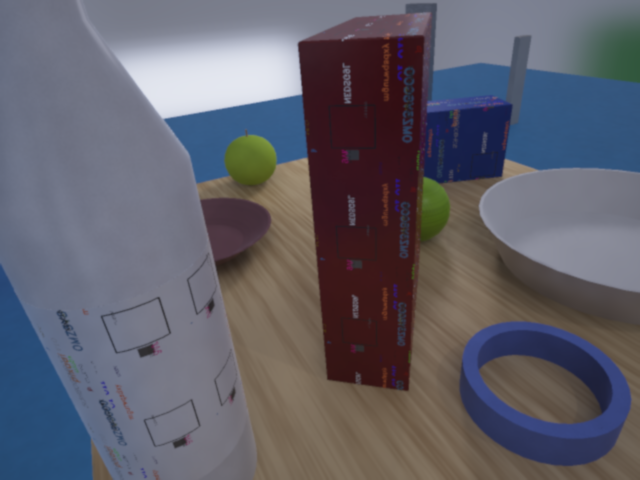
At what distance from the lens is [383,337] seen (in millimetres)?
276

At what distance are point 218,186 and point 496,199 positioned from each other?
0.383 metres

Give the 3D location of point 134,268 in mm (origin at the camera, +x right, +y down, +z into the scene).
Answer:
(-64, 10, 151)

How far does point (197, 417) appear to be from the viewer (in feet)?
0.639

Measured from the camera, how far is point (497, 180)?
58.8cm

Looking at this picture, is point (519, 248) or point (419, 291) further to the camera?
point (519, 248)

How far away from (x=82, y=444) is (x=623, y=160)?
3019 mm

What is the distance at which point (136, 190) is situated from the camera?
0.143 meters

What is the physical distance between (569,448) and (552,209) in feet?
1.054

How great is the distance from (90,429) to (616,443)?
28.2cm

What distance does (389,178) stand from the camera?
0.221 m

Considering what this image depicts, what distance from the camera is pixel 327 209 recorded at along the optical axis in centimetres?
23.9

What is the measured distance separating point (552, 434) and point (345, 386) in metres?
0.128

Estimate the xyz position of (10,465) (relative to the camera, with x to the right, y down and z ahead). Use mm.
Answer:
(-803, 585, 1128)

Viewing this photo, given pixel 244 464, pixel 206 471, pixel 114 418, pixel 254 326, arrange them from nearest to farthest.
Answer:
pixel 114 418, pixel 206 471, pixel 244 464, pixel 254 326

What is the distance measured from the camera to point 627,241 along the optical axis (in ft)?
1.407

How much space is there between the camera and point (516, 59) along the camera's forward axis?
3.119 meters

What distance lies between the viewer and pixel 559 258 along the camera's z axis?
412 mm

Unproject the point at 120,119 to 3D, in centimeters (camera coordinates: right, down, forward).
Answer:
(-6.5, -3.9, 14.2)

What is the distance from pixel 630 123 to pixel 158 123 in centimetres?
391.8

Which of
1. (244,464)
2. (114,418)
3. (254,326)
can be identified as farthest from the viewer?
(254,326)

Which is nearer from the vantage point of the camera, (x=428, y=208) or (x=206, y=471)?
(x=206, y=471)
